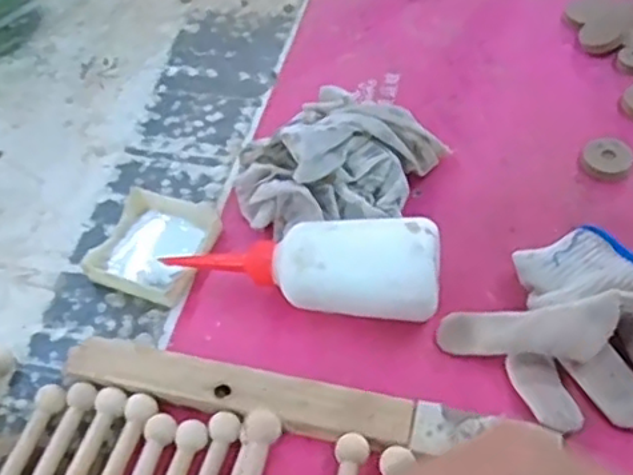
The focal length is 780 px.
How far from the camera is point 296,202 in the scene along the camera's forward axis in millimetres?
526

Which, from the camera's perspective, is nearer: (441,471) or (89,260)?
(441,471)

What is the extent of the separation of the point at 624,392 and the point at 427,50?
0.340 meters

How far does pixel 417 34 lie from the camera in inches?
26.47

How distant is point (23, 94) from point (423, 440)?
1.480ft

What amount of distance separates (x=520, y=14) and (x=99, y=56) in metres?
0.371

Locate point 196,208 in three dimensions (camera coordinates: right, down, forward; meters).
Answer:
(-0.086, -0.020, 0.555)

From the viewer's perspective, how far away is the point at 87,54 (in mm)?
686

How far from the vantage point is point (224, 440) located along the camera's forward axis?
17.55 inches

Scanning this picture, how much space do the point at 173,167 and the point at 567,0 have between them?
1.213 ft

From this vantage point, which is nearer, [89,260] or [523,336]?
[523,336]

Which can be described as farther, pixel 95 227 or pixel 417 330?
pixel 95 227

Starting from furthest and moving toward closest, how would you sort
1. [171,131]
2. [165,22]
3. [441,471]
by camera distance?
[165,22] → [171,131] → [441,471]

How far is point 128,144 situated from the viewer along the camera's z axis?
2.022ft

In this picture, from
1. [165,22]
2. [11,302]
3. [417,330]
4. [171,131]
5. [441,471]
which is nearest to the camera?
[441,471]

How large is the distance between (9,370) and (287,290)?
18.5cm

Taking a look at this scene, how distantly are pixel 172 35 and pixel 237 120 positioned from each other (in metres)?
0.130

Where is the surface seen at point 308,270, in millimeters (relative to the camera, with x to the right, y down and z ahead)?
(-5, 20, 467)

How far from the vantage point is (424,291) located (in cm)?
46.2

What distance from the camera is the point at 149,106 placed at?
642 millimetres

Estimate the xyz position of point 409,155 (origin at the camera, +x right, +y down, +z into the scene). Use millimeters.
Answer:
(66, -58, 546)

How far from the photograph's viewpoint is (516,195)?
0.556m

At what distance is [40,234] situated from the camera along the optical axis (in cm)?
56.5
